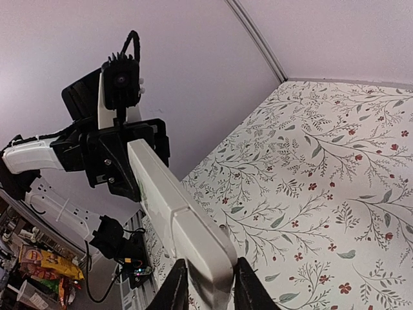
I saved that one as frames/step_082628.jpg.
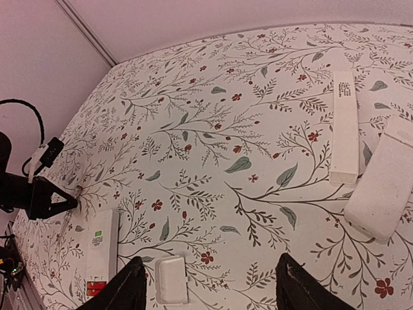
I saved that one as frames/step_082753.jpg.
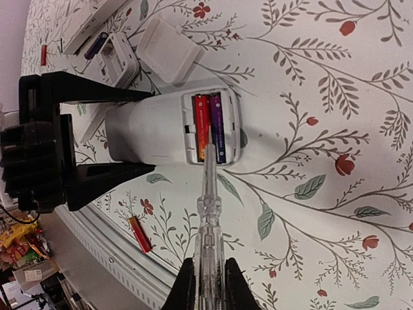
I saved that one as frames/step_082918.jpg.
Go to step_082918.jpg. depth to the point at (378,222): 103 millimetres
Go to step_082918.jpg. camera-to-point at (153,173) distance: 197 millimetres
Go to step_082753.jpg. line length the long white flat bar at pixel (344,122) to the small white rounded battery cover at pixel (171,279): 253 millimetres
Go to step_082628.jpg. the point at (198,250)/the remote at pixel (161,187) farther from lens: The remote at pixel (161,187)
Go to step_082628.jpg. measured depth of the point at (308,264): 276 millimetres
